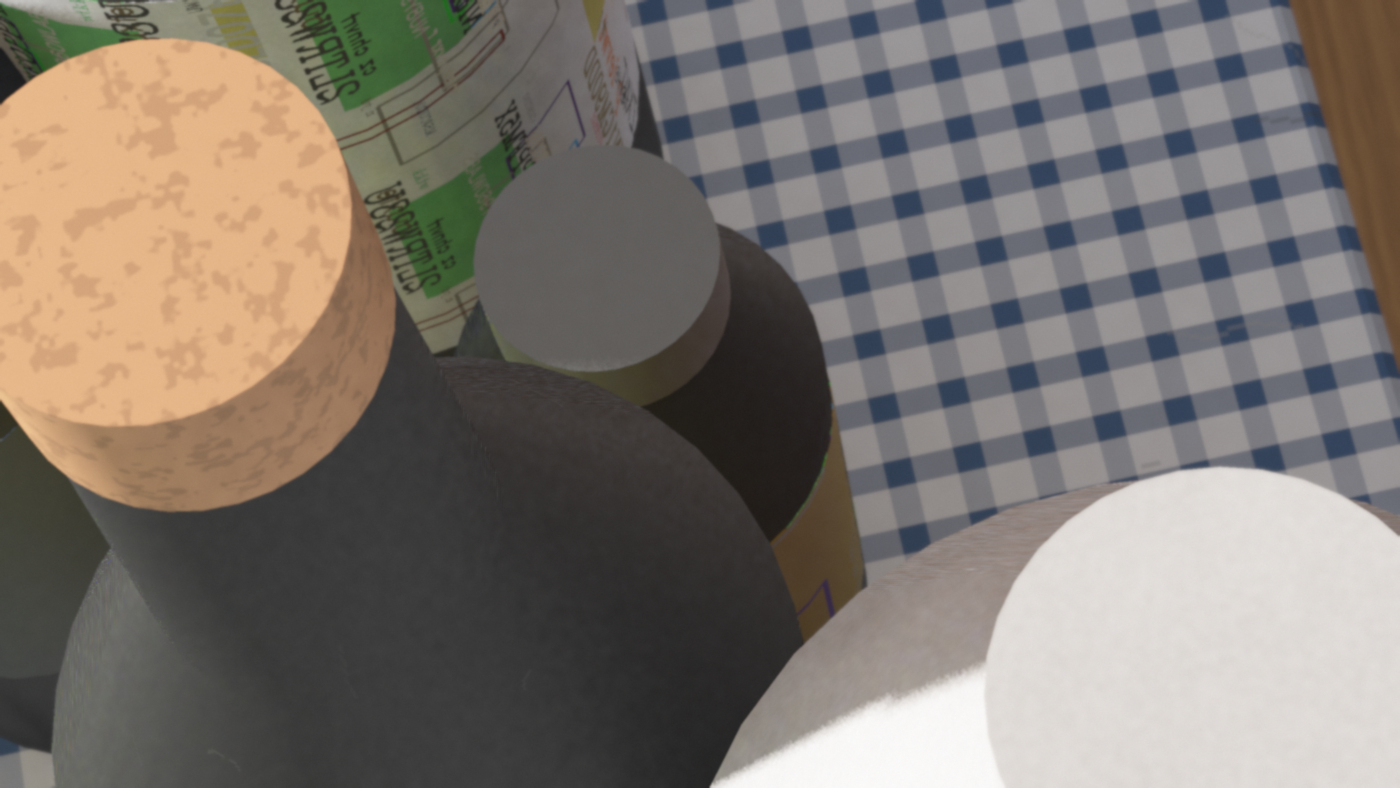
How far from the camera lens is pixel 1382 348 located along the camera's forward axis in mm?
567

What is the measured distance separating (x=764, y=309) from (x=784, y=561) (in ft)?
0.139

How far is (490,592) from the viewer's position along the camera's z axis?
1.027 ft

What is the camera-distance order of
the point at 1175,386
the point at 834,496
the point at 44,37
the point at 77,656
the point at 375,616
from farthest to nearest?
the point at 1175,386, the point at 834,496, the point at 44,37, the point at 77,656, the point at 375,616

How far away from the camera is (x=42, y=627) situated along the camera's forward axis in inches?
20.07

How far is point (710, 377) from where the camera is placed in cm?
45.5

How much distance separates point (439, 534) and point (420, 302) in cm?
22.9

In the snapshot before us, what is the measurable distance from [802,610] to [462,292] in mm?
67

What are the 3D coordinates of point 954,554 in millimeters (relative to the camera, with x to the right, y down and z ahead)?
(21, 13, 306)

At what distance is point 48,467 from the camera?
1.550 ft

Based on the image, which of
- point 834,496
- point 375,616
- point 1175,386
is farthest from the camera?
point 1175,386

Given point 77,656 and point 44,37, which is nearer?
point 77,656

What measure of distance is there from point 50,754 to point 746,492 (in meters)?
0.150

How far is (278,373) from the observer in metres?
0.254

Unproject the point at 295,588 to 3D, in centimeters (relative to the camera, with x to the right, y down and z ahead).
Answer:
(-3.2, 1.5, 28.6)

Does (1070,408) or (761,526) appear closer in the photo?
(761,526)

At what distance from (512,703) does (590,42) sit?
0.205 meters

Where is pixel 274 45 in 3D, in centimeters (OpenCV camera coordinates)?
(-5.2, -4.2, 44.7)

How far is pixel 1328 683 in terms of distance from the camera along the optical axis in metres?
0.226

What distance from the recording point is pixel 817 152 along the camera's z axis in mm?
589

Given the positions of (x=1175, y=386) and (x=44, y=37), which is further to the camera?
(x=1175, y=386)

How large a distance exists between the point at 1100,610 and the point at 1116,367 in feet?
1.125

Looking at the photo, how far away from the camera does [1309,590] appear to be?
229mm
